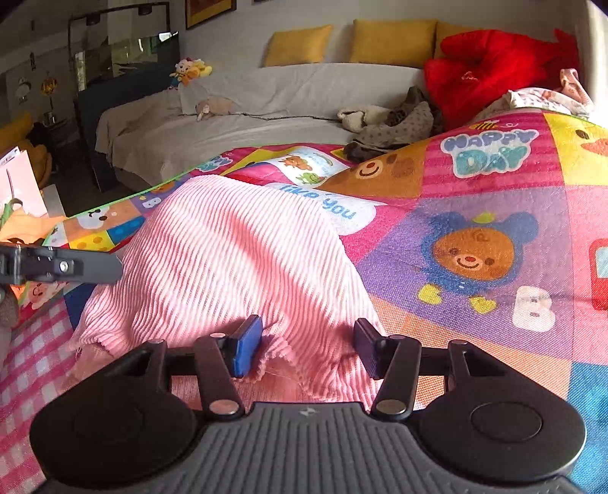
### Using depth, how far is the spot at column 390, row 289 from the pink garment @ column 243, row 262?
Looks like 12.2 centimeters.

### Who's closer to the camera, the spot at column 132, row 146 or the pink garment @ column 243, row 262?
The pink garment @ column 243, row 262 is closest.

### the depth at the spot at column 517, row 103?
The depth is 35.9 centimeters.

